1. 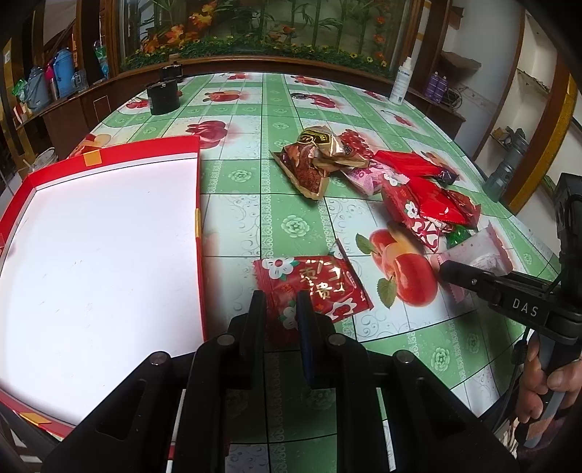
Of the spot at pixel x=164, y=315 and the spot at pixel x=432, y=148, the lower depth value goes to the spot at pixel x=164, y=315.
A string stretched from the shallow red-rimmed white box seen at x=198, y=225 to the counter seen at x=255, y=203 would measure 6.9 centimeters.
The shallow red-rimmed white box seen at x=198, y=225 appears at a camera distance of 13.6 centimeters.
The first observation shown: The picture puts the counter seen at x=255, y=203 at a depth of 19.5 centimeters.
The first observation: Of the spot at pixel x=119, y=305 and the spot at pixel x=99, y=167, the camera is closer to the spot at pixel x=119, y=305.
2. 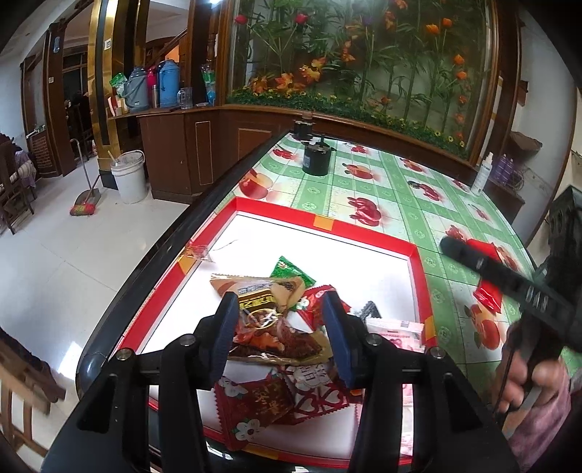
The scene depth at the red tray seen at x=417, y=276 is 23.9 centimeters.
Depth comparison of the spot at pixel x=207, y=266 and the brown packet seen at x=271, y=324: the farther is the spot at pixel x=207, y=266.
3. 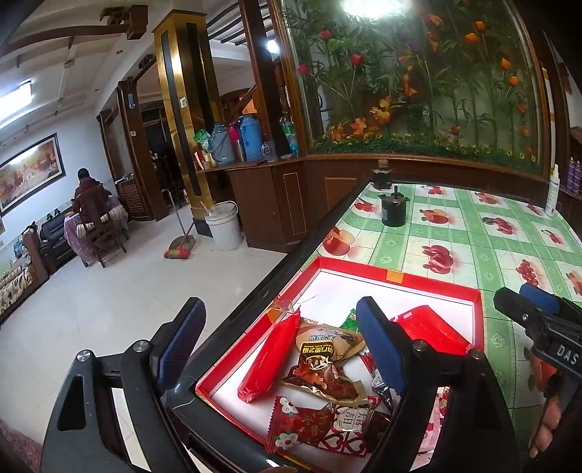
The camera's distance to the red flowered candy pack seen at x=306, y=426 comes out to 12.8 centimeters.
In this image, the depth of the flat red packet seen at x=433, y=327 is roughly 19.7 centimeters.
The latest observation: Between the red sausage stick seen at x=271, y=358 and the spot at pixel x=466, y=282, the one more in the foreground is the red sausage stick seen at x=271, y=358.
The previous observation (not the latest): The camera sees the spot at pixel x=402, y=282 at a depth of 25.3 centimeters.
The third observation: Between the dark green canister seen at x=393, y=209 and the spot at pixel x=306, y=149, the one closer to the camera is the dark green canister seen at x=393, y=209.
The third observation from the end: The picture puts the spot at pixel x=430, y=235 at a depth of 17.0 centimeters.
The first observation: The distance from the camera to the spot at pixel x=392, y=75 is 105.0 centimeters.
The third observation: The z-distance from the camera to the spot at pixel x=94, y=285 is 184.6 centimeters.
